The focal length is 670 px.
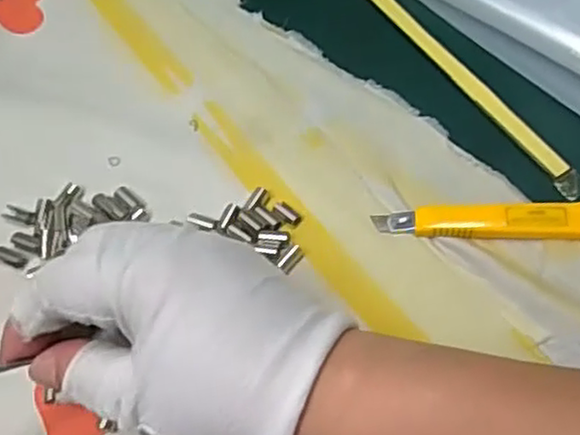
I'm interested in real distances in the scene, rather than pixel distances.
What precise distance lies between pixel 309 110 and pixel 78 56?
14.2 centimetres

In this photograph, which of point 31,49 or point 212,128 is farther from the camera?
point 31,49

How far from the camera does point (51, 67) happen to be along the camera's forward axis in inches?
16.55

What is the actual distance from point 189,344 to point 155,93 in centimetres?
20.3

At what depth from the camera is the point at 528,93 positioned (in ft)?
1.221

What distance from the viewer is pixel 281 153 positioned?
0.370 m

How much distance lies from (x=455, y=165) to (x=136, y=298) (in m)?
0.183

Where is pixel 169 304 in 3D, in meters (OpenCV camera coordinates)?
(-0.039, 0.029, 0.240)

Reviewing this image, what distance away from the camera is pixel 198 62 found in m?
0.406

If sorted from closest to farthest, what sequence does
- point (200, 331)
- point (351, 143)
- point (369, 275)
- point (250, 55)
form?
1. point (200, 331)
2. point (369, 275)
3. point (351, 143)
4. point (250, 55)

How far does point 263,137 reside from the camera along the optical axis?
37.6 centimetres

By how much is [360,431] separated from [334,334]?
35 millimetres

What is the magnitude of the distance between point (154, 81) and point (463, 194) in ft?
0.620

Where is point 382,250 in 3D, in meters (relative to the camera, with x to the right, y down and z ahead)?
(0.047, 0.016, 0.332)

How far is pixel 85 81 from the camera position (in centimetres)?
41.3

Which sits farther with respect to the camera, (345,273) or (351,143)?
(351,143)

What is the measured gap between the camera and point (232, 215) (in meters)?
0.354

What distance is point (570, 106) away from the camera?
0.358 m

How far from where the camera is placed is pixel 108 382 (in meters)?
0.259

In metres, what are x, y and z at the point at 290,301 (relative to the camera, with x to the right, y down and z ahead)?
(0.002, 0.031, 0.257)

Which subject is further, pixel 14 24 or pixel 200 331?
pixel 14 24

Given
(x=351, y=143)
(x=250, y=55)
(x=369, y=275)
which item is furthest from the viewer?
(x=250, y=55)

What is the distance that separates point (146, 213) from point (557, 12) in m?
0.260
